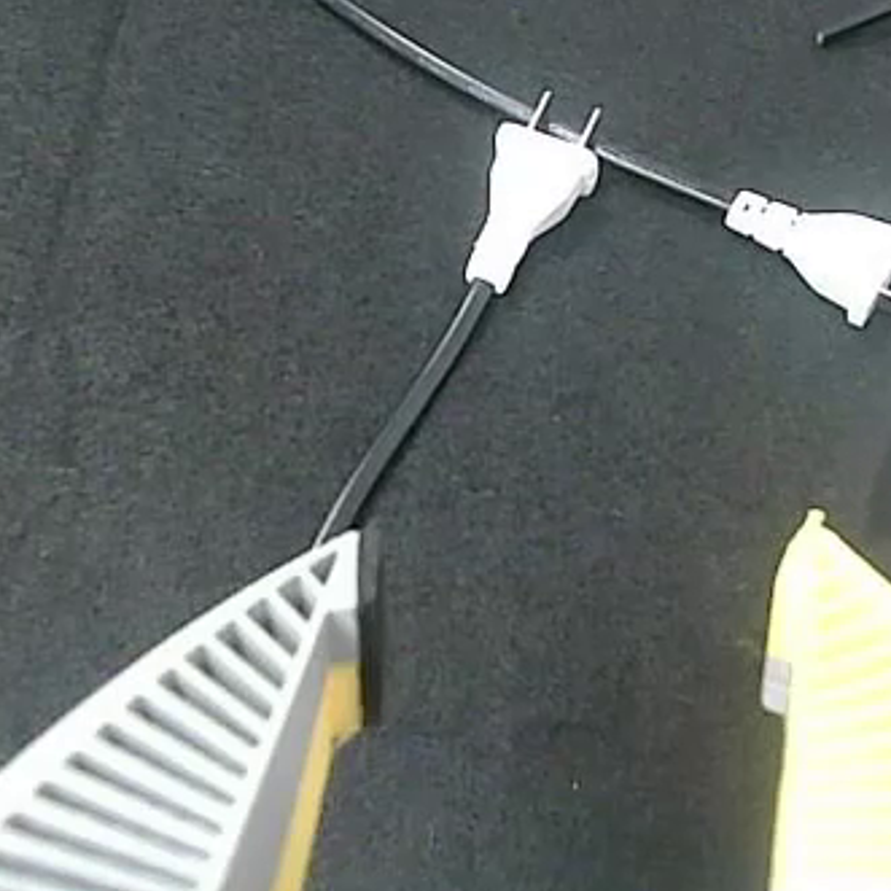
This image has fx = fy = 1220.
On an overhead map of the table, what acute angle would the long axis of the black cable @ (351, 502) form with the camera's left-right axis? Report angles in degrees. approximately 63 deg
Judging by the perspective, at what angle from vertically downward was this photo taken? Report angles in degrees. approximately 28 deg
